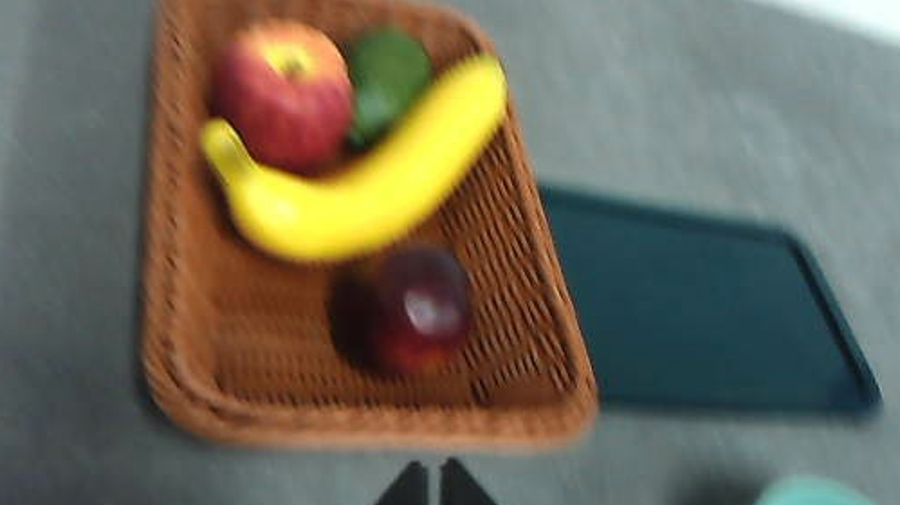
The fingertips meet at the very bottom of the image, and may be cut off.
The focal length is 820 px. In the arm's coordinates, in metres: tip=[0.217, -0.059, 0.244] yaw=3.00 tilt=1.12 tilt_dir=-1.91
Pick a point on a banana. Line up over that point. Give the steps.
Banana: pixel (370, 179)
Where the gripper would land: below the picture
Gap right in the picture ~ 0.026 m
Gap up in the picture ~ 0.249 m
Picture right, in the arm's axes = (cos(yaw), sin(yaw)) = (cos(3.00), sin(3.00)) = (-0.990, 0.141)
Picture up, in the arm's axes = (-sin(yaw), cos(yaw)) = (-0.141, -0.990)
Move = gap right * picture right + gap up * picture up = 0.026 * (-0.990, 0.141) + 0.249 * (-0.141, -0.990) = (-0.061, -0.243) m
New position = tip + move = (0.217, -0.059) + (-0.061, -0.243) = (0.156, -0.302) m
Distance to move = sqrt((-0.061)**2 + (-0.243)**2) = 0.251 m
Lined up to begin with (within 0.02 m)? 0.251 >= 0.02, so no
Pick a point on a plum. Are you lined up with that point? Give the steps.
Plum: pixel (406, 309)
Where the gripper would land: below the picture
Gap right in the picture ~ 0.046 m
Gap up in the picture ~ 0.168 m
Picture right, in the arm's axes = (cos(yaw), sin(yaw)) = (cos(3.00), sin(3.00)) = (-0.990, 0.141)
Picture up, in the arm's axes = (-sin(yaw), cos(yaw)) = (-0.141, -0.990)
Move = gap right * picture right + gap up * picture up = 0.046 * (-0.990, 0.141) + 0.168 * (-0.141, -0.990) = (-0.069, -0.160) m
New position = tip + move = (0.217, -0.059) + (-0.069, -0.160) = (0.148, -0.219) m
Distance to move = sqrt((-0.069)**2 + (-0.160)**2) = 0.174 m
Lined up (within 0.02 m)? 0.174 >= 0.02, so no
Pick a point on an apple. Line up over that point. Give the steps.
Apple: pixel (285, 94)
Where the gripper would land: below the picture
Gap right in the picture ~ -0.023 m
Gap up in the picture ~ 0.261 m
Picture right, in the arm's axes = (cos(yaw), sin(yaw)) = (cos(3.00), sin(3.00)) = (-0.990, 0.141)
Picture up, in the arm's axes = (-sin(yaw), cos(yaw)) = (-0.141, -0.990)
Move = gap right * picture right + gap up * picture up = -0.023 * (-0.990, 0.141) + 0.261 * (-0.141, -0.990) = (-0.014, -0.262) m
New position = tip + move = (0.217, -0.059) + (-0.014, -0.262) = (0.203, -0.321) m
Distance to move = sqrt((-0.014)**2 + (-0.262)**2) = 0.262 m
Lined up to begin with (within 0.02 m)? 0.262 >= 0.02, so no
